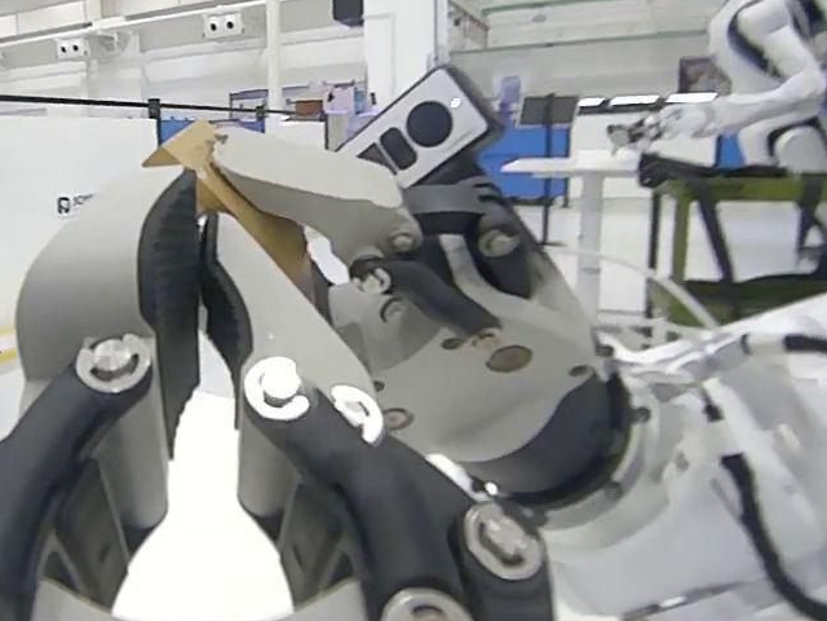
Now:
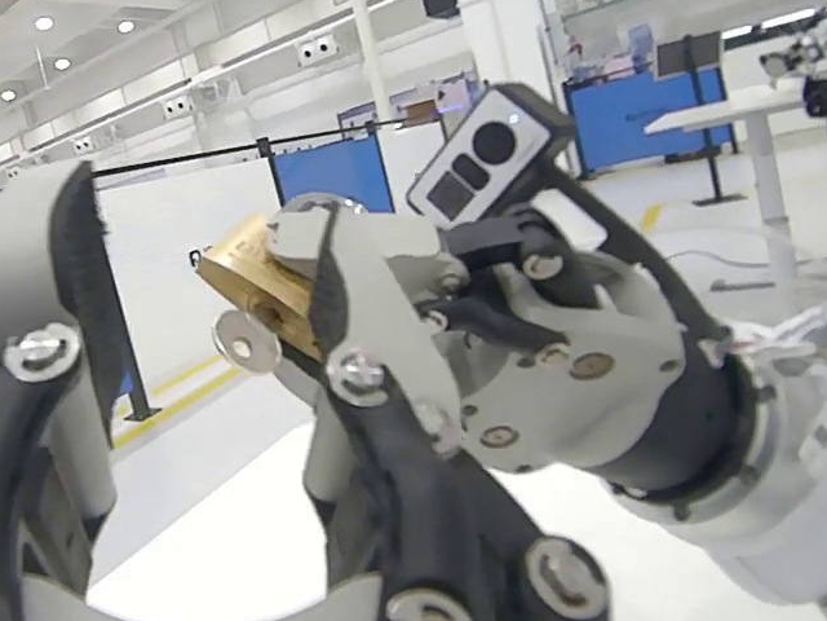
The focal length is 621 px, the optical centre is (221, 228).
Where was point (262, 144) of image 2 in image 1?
[153, 105]
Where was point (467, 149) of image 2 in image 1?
[399, 125]
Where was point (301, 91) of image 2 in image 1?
[199, 62]
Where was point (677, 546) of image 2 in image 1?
hidden
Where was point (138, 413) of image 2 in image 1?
out of view
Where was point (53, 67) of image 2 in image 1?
out of view
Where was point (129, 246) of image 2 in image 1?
out of view
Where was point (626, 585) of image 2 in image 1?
hidden
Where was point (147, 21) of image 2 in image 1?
out of view
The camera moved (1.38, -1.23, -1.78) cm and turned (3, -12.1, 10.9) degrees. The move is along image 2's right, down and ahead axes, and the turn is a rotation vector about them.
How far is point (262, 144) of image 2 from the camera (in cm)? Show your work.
In image 1: (153, 105)
Lens distortion: small
With the camera's turn undone = (153, 105) rotated by (-3, 12.1, -10.9) degrees = (265, 141)
Disparity in x = 265 − 262 = 3 px, too small to triangulate
Depth by eye ≈ 367.7 cm
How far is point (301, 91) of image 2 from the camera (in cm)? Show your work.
In image 1: (199, 62)
Lens distortion: small
With the camera's turn undone = (199, 62) rotated by (-3, 12.1, -10.9) degrees = (302, 90)
Disparity in x = 302 − 301 = 1 px, too small to triangulate
Depth by eye ≈ 746.3 cm
